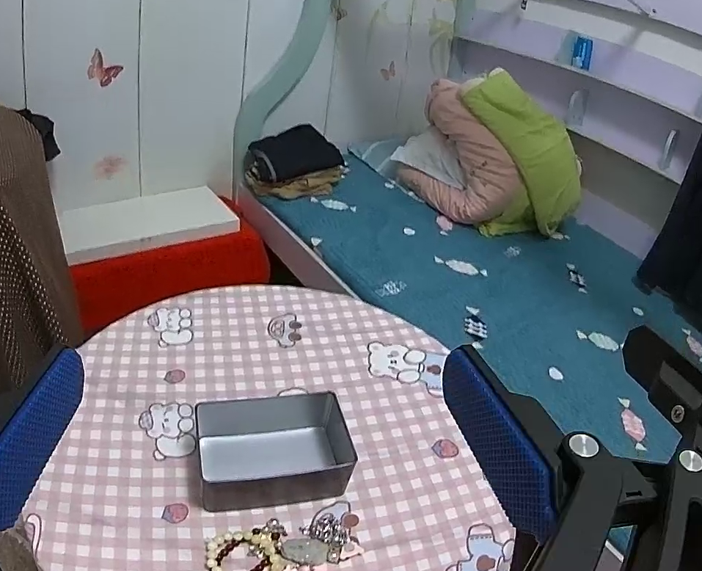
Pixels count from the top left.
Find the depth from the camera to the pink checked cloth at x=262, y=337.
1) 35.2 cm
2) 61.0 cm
2) 61.0 cm
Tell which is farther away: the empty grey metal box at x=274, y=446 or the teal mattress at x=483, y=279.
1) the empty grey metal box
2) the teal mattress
2) the teal mattress
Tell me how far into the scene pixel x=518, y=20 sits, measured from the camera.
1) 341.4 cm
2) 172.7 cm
2) 172.7 cm
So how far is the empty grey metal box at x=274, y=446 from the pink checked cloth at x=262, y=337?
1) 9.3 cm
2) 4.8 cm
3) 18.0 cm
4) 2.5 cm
3) 18.0 cm
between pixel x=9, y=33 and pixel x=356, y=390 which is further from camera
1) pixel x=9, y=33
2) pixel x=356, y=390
1) pixel x=9, y=33
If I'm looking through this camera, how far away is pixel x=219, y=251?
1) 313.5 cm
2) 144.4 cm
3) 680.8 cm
2) 144.4 cm
